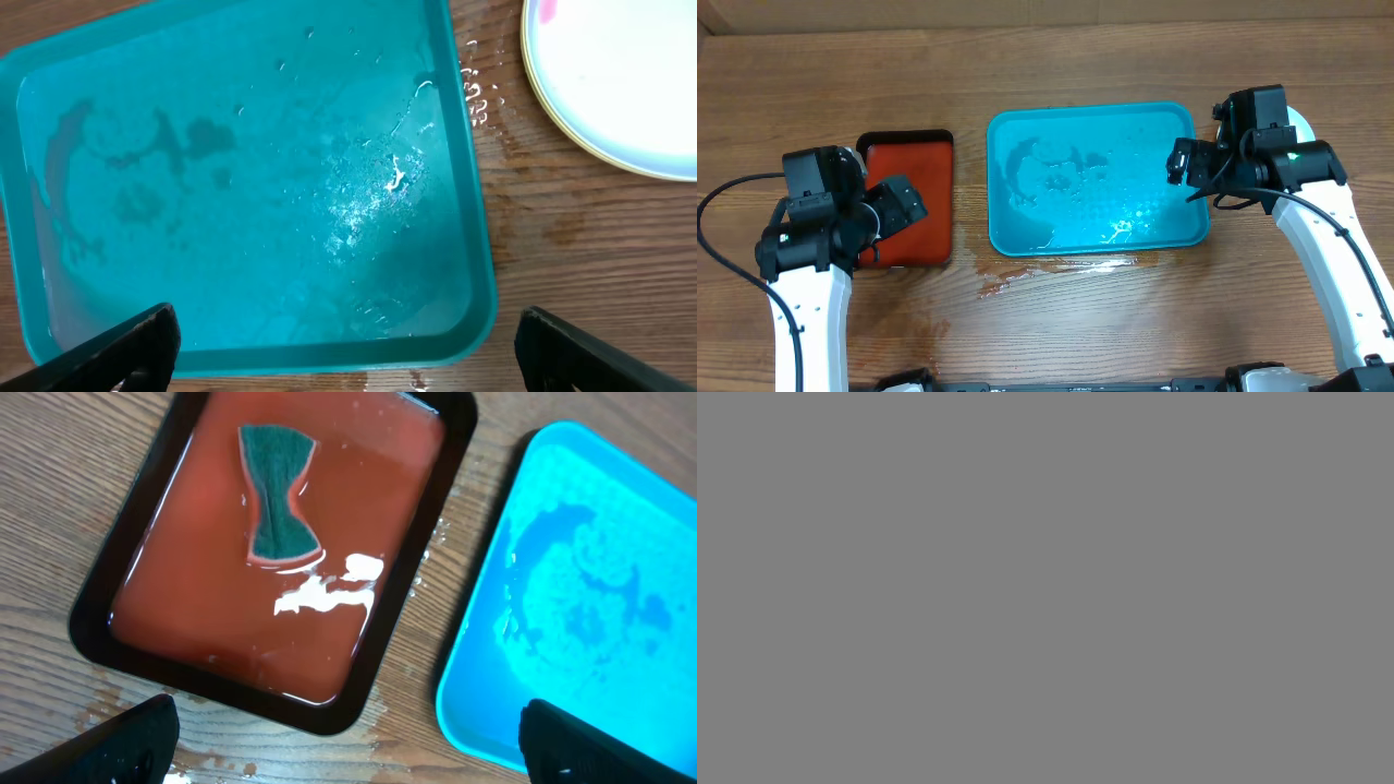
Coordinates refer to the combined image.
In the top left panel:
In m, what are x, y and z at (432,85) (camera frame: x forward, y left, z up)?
(0.247, -0.061, 0.076)

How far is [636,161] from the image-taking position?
0.673 ft

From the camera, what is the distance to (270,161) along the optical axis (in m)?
0.277

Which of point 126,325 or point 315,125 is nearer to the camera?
point 126,325

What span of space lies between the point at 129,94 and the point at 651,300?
0.420 m

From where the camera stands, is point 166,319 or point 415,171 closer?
point 166,319

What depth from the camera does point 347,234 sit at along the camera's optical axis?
26.4cm

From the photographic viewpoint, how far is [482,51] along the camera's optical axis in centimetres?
24.1

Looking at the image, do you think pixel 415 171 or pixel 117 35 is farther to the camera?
pixel 117 35

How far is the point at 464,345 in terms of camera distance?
236mm

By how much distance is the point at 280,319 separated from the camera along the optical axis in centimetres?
27.9

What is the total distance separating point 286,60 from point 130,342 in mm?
238

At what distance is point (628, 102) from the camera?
0.712 ft

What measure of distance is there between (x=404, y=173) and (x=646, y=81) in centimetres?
15.7

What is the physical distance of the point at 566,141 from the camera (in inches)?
9.06

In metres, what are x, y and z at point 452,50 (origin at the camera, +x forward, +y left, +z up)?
(0.230, -0.070, 0.094)

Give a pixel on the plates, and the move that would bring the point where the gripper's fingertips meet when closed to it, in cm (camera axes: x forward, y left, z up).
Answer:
[621, 75], offset (12.3, -17.2, 10.9)

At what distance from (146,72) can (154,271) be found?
6.79 inches
